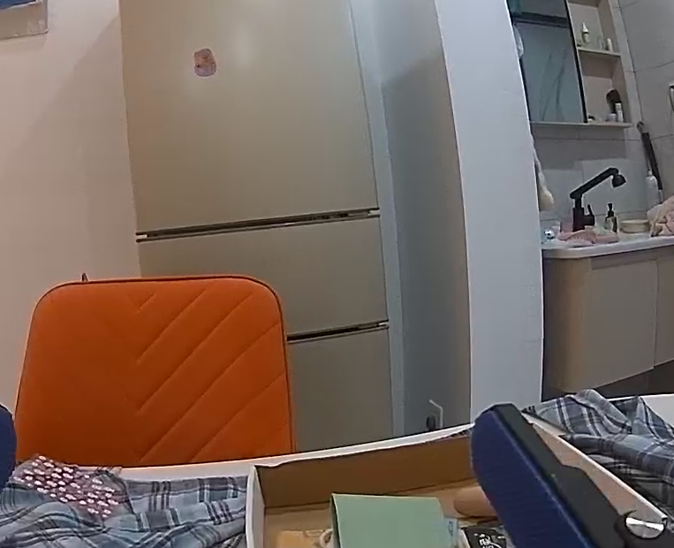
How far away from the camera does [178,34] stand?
1.05 metres

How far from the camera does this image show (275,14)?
1.10 m

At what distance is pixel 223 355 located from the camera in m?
0.57

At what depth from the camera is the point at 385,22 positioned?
1.61m

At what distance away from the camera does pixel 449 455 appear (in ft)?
1.40

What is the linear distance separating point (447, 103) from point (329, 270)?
21.59 inches

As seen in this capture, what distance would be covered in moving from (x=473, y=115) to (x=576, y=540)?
1.37m

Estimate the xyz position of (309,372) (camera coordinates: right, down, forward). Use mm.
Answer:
(-56, 214, 1170)

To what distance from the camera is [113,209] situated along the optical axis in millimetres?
1511

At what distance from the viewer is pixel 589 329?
1470mm

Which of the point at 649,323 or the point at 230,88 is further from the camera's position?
the point at 649,323

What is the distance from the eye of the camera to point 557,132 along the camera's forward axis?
1.91 m

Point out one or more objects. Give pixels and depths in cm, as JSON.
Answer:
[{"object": "fridge", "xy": [252, 154], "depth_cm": 110.9}, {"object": "orange chair", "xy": [155, 361], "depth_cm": 58.7}]

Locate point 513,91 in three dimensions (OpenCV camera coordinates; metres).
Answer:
(0.493, -0.479, 1.362)

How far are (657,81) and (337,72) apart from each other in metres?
1.60

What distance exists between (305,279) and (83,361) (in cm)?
61.1

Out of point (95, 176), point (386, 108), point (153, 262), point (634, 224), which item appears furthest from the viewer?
point (634, 224)

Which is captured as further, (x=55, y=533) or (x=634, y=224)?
(x=634, y=224)
